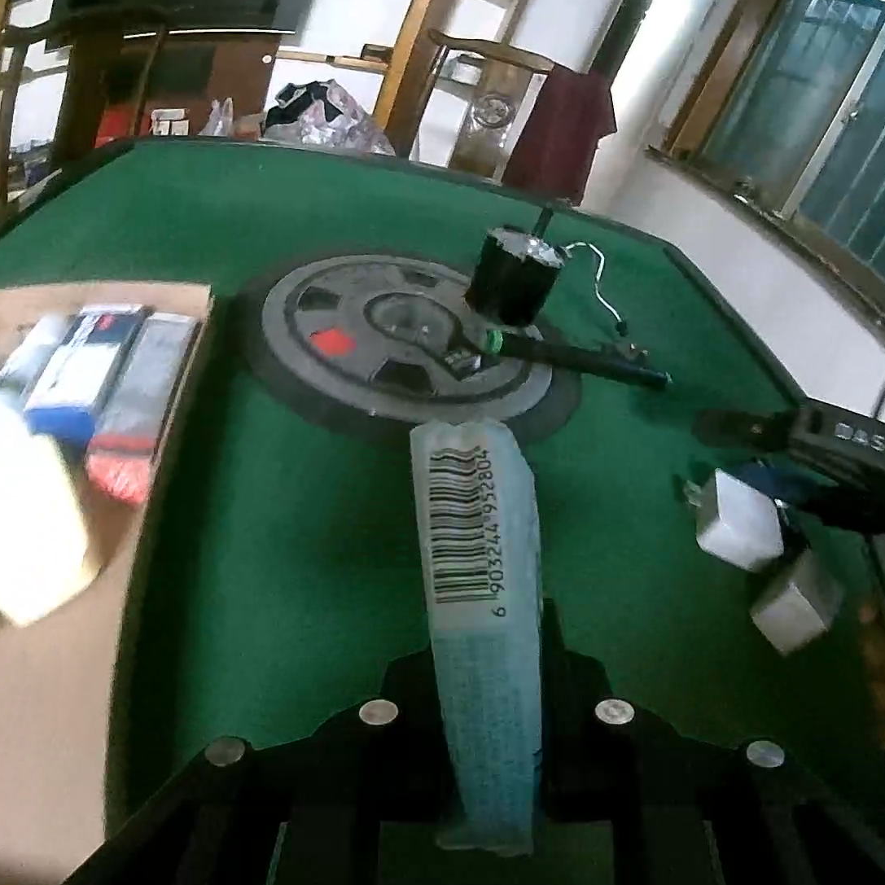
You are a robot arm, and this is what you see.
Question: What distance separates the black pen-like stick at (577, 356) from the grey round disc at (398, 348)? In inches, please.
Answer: 4.8

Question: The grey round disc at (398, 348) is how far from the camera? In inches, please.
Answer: 11.0

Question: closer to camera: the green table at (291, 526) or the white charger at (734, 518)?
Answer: green table

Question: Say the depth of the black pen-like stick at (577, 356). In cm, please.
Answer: 32.4

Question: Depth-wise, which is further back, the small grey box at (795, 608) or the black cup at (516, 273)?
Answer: black cup

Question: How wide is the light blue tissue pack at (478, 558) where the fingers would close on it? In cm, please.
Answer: 1.7

